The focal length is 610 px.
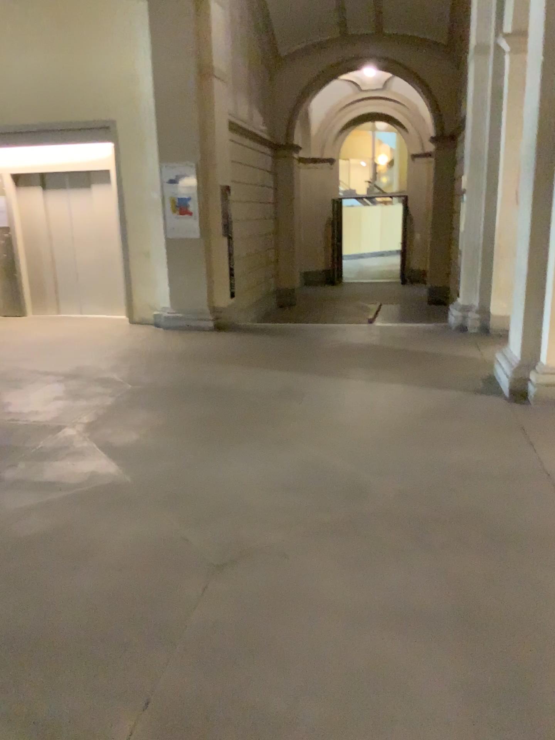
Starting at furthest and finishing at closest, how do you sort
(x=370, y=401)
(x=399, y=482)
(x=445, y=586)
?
(x=370, y=401) > (x=399, y=482) > (x=445, y=586)

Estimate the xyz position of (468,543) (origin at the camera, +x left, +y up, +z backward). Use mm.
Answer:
(-874, -826, -2777)

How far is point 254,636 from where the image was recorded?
2.21m

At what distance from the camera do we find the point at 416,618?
2285 mm

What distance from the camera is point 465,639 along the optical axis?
2172 mm

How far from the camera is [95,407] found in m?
4.79

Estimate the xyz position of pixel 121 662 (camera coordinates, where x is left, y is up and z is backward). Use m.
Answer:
(0.53, -1.03, -2.10)

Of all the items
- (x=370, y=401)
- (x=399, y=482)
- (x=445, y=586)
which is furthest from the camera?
(x=370, y=401)

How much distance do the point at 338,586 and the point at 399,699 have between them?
2.00 feet

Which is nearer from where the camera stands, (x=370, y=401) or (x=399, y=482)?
(x=399, y=482)

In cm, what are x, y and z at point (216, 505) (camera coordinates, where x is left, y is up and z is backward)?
(31, -75, -318)

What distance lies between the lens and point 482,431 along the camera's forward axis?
4141 millimetres

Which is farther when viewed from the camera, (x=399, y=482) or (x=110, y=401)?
(x=110, y=401)

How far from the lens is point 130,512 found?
3.14m

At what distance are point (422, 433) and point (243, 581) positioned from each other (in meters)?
1.98

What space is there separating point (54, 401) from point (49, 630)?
2931mm

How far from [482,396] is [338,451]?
1.63m

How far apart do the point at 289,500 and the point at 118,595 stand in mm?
1063

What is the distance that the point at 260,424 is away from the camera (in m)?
4.36

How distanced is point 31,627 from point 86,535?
669 mm

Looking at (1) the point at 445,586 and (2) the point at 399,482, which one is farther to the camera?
(2) the point at 399,482

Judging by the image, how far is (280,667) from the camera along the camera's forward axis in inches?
80.9

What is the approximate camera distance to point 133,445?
4.03 meters
